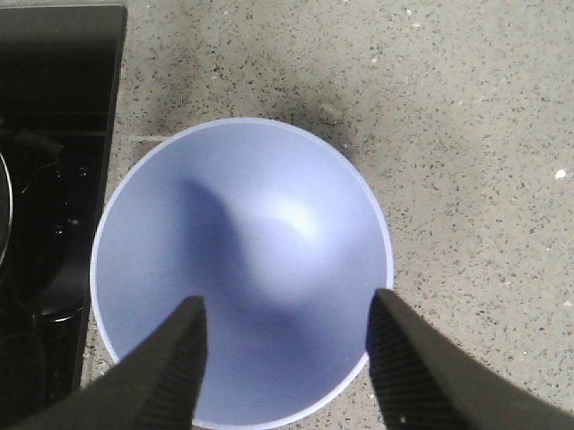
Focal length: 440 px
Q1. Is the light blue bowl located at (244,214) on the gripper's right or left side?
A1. left

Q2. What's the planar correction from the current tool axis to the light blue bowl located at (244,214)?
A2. left 2.8 cm / down 3.2 cm

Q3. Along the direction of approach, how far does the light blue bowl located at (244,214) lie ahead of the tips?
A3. 16.0 cm

